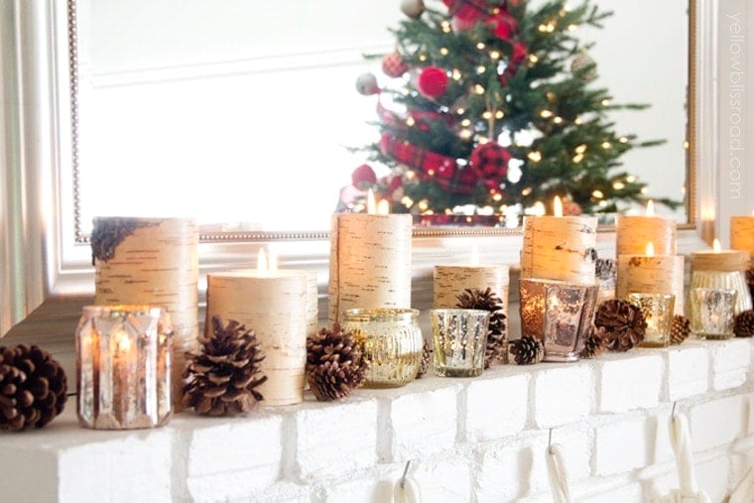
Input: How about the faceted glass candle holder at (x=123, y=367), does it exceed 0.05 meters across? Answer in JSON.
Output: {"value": true}
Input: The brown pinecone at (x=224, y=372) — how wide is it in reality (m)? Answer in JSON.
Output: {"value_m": 0.06}
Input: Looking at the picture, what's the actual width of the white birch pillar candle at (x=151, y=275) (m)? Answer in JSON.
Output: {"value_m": 0.09}
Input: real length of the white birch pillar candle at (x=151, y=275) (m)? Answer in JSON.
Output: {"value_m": 0.17}
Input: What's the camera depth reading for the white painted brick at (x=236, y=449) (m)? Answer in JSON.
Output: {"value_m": 1.22}
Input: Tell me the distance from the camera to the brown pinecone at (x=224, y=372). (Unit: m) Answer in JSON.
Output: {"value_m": 1.21}
